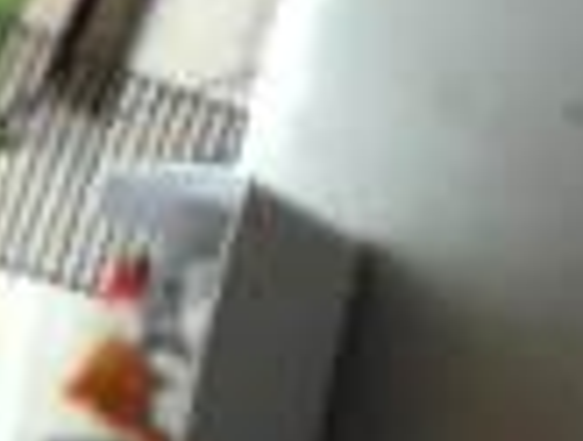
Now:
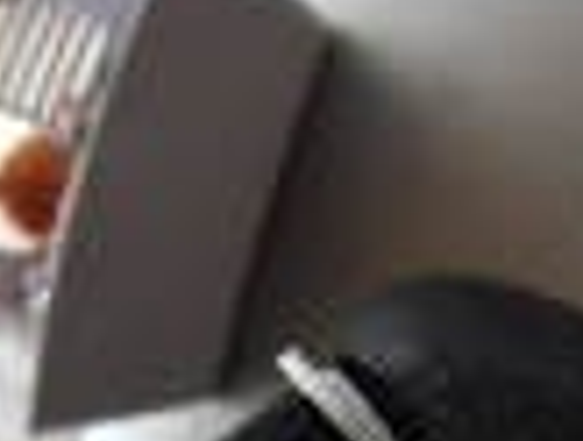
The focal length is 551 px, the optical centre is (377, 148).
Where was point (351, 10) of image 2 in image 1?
[381, 221]
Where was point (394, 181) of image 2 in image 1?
[434, 373]
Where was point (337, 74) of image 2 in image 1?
[374, 280]
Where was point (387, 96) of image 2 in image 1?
[420, 300]
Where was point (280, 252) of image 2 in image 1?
[340, 434]
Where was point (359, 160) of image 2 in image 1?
[401, 355]
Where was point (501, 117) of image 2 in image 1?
[517, 318]
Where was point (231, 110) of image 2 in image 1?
[292, 326]
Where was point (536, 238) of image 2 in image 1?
[555, 416]
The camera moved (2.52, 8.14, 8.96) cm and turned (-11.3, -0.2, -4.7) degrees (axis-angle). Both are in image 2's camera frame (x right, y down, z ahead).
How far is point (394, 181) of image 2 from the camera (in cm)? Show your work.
Match in image 1: (434, 373)
Lens distortion: too large to triangulate
Depth by eye: about 38.8 cm
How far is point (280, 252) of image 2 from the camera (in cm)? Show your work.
Match in image 1: (340, 434)
Lens distortion: too large to triangulate
Depth by eye: about 42.3 cm
